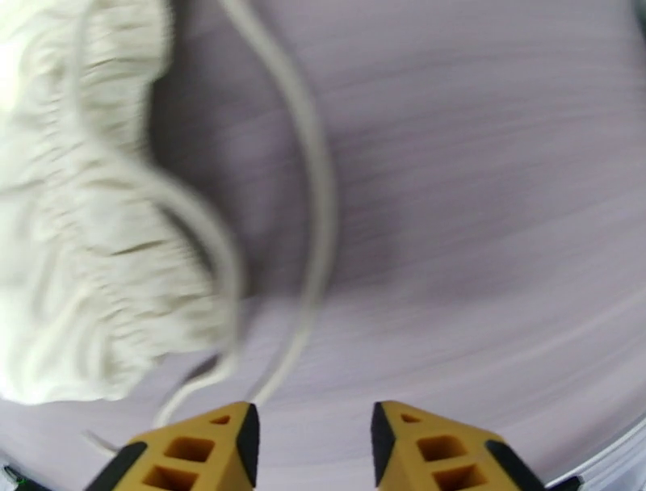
i need the depth for the drawstring at <318, 203>
1: 115 mm 2: 222 mm
-> 1
What depth does the camera see pixel <271, 343> at?
1: 130 mm 2: 27 mm 3: 77 mm 4: 46 mm
-> 1
Could you estimate how far pixel <463, 292> is from the camera?
1: 77 mm 2: 119 mm
-> 2
Distance, pixel <345, 379> to the drawstring at <318, 203>?
1: 40 mm 2: 71 mm 3: 128 mm 4: 22 mm
-> 2
Find the depth of pixel <528, 216>.
1: 109 mm 2: 213 mm
-> 1
